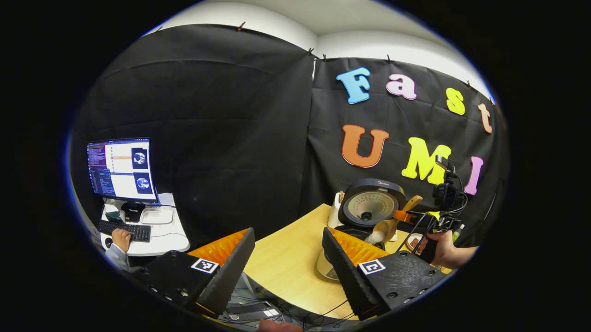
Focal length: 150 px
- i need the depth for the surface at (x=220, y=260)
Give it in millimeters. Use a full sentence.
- The z-distance from the camera to the surface at (x=220, y=260) is 75 mm.
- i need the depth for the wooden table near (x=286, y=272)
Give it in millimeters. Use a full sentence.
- The z-distance from the camera to the wooden table near (x=286, y=272) is 388 mm.
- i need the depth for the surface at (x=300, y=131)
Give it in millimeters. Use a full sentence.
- The z-distance from the camera to the surface at (x=300, y=131) is 1019 mm.
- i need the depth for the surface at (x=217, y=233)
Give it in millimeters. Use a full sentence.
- The z-distance from the camera to the surface at (x=217, y=233) is 787 mm.
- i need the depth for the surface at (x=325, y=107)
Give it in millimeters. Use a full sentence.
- The z-distance from the camera to the surface at (x=325, y=107) is 1008 mm.
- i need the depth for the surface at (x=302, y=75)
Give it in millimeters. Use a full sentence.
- The z-distance from the camera to the surface at (x=302, y=75) is 894 mm.
